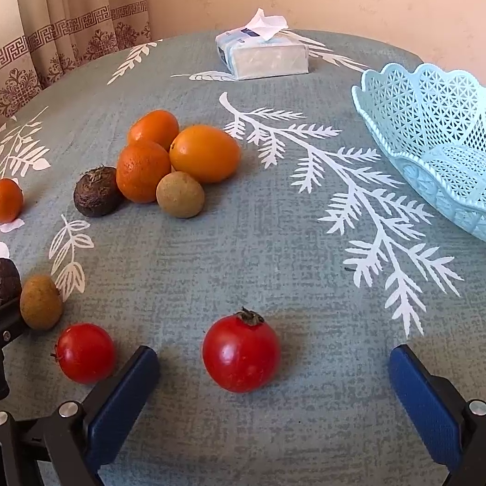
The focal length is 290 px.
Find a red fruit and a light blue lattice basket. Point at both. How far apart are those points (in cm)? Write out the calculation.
Red fruit: pixel (241, 351), depth ≈ 9.2 cm
Light blue lattice basket: pixel (480, 152), depth ≈ 18.4 cm
Offset across the image ≈ 23.4 cm
Depth offset = 18.4 − 9.2 = 9.2 cm
Distance = √(offset across the image² + depth offset²) = √(23.4² + 9.2²) = 25.1 cm
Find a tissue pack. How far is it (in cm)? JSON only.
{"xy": [249, 57], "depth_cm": 25.1}
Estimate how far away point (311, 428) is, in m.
0.094
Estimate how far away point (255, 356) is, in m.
0.093
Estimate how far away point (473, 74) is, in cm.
76.6
